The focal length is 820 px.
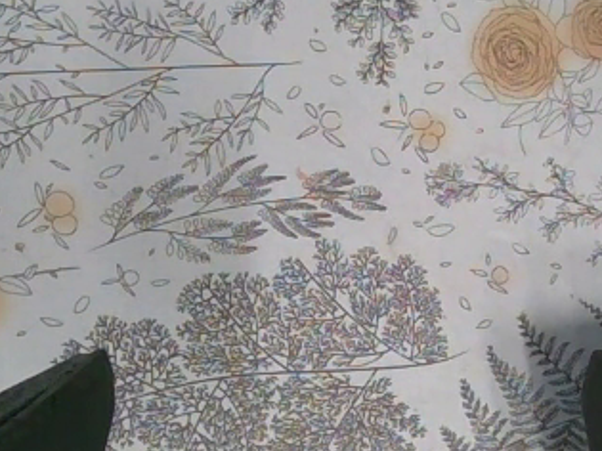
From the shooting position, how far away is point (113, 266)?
0.309 metres

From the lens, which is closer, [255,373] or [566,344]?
[255,373]

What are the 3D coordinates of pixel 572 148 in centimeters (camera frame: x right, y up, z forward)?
(11.6, 3.3, 34.4)

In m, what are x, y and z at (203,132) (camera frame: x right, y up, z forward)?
(-0.036, 0.034, 0.316)

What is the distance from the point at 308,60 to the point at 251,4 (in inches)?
1.17

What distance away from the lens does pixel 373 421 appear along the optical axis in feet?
1.068

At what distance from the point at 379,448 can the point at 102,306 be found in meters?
0.121

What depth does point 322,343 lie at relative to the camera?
12.70 inches

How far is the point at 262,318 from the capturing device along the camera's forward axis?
31.9 cm

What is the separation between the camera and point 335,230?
1.064 ft

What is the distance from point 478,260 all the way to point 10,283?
0.592 feet

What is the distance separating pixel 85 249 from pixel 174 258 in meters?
0.032

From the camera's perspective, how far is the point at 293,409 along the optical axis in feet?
1.049

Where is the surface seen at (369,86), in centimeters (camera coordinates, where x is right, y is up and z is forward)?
(2.8, 5.5, 32.8)

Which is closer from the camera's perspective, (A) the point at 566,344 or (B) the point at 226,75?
(B) the point at 226,75

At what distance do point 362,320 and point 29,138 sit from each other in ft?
0.463

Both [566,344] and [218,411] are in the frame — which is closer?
[218,411]

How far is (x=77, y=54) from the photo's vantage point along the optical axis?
309 mm

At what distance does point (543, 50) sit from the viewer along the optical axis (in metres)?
0.342

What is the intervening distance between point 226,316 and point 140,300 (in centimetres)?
3.2

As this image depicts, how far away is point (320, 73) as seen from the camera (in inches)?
12.79
